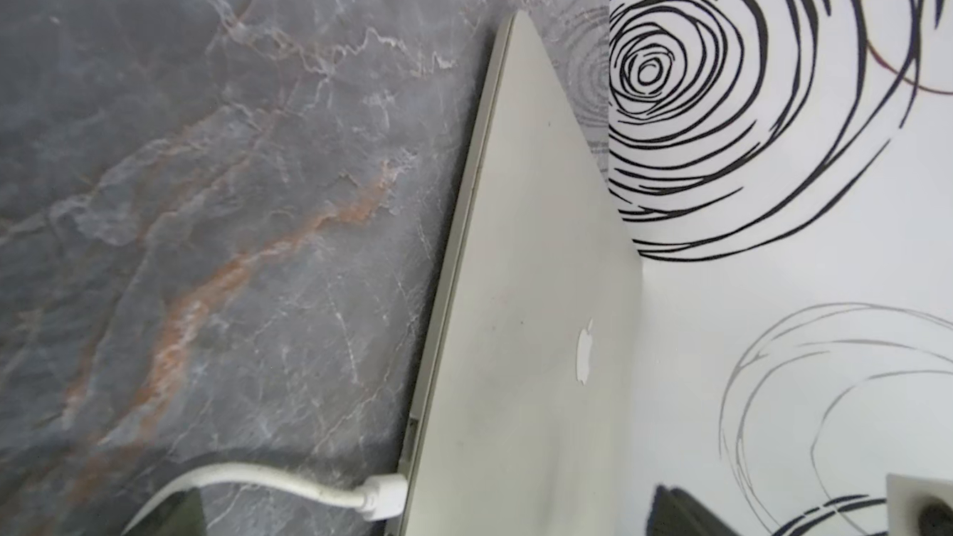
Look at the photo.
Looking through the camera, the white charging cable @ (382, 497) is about 13.7 cm away.
